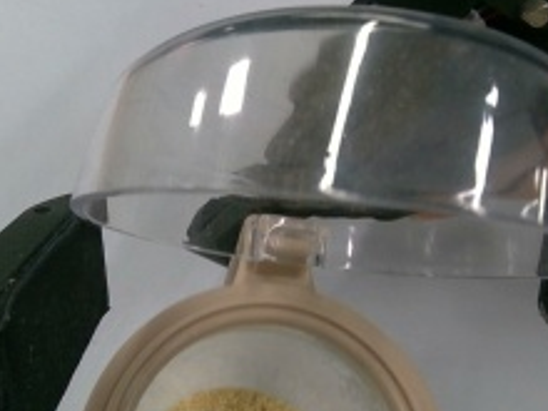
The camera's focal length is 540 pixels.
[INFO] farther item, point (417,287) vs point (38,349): Point (417,287)
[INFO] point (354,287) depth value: 24.2 cm
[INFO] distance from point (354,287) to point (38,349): 18.0 cm
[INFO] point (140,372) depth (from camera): 11.5 cm
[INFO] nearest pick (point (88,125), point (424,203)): Point (424,203)
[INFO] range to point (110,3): 31.8 cm
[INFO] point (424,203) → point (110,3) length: 30.8 cm
